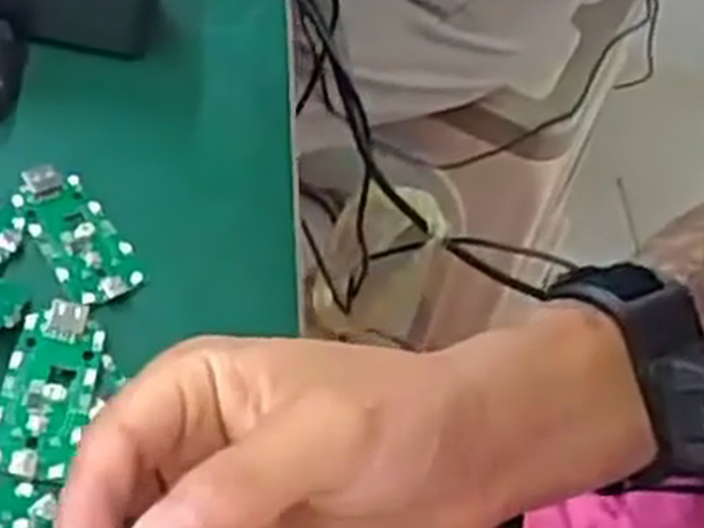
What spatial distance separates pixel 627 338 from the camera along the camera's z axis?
0.377m

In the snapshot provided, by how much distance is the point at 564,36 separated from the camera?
2.823 ft

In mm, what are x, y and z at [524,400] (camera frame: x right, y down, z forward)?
(48, 39, 344)

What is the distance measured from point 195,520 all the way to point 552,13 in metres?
0.634

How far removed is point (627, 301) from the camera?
0.383m

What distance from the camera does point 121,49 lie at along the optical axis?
1.574ft

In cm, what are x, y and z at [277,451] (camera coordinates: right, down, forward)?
(-1.9, 4.5, 27.8)

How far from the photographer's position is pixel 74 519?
0.260 meters

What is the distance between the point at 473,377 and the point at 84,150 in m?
0.196

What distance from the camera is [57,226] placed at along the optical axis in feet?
1.384

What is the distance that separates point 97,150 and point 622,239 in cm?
127.2

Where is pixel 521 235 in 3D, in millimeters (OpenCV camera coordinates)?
(134, -24, 958)

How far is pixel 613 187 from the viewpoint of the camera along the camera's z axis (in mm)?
1647

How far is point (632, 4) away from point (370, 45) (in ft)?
1.040

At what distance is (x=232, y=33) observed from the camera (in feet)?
1.660

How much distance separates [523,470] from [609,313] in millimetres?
67

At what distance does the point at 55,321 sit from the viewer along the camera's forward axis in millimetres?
391

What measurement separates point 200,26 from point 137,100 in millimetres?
56
